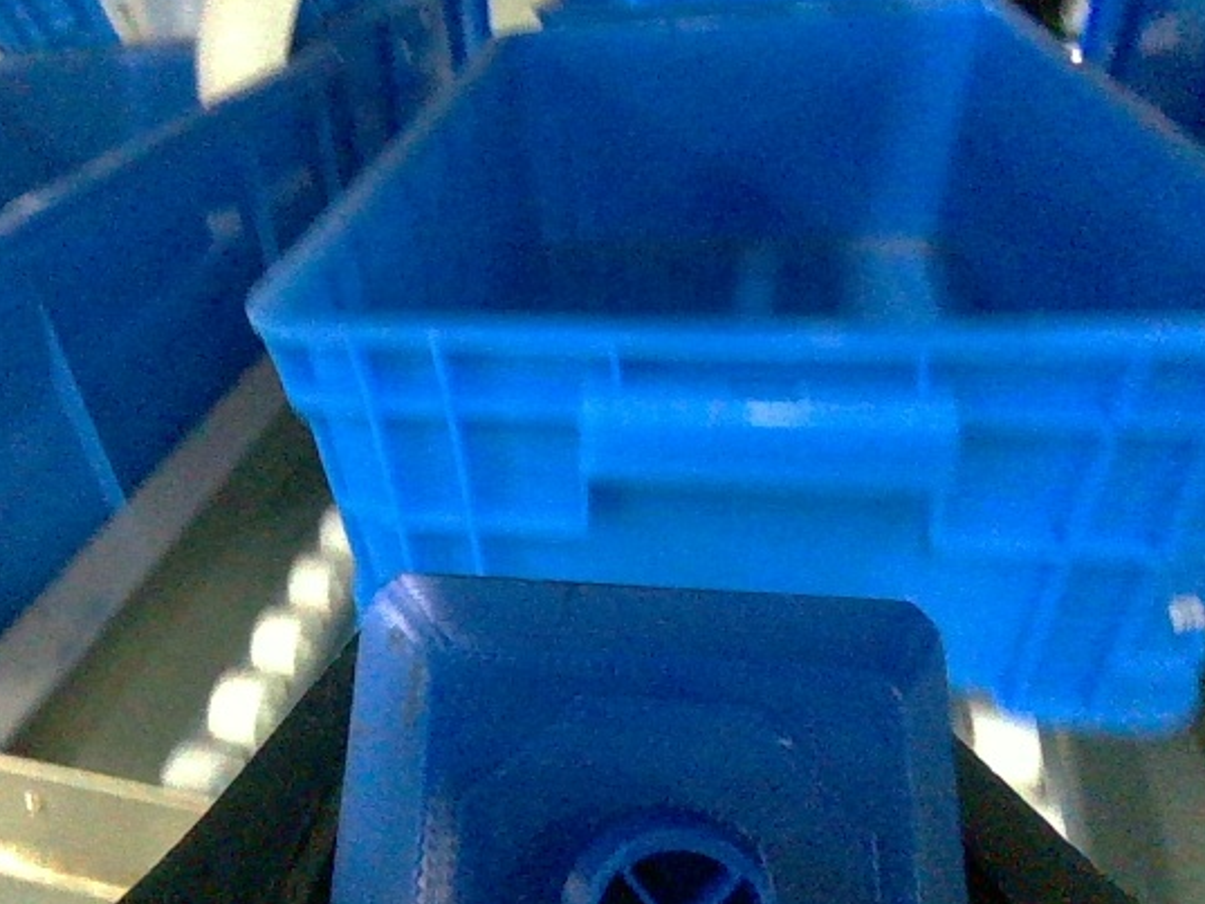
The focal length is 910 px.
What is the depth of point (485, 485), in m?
0.301
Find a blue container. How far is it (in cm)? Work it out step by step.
Position in the image: (602, 766)
Edges: (348, 761), (950, 761)
Size in pixels = 950 − 348 = 602 px
True size ≈ 4.3 cm
Depth = focal length × true size / size in pixels = 910 × 4.3 / 602 = 6.5 cm
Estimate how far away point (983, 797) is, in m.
0.067
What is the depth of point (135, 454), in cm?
47.2
